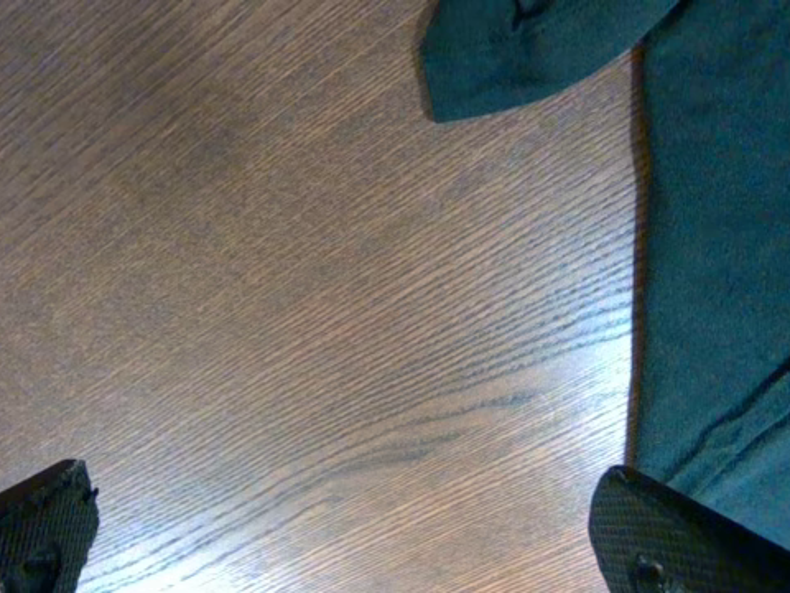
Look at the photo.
### how far the dark teal cloth seen at (759, 297) from gripper fingers
Give it in centimeters. Round it. Digits only.
19

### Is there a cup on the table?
No, there is no cup in view.

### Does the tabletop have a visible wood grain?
Yes, it does.

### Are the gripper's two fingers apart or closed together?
Apart, with the gripper open

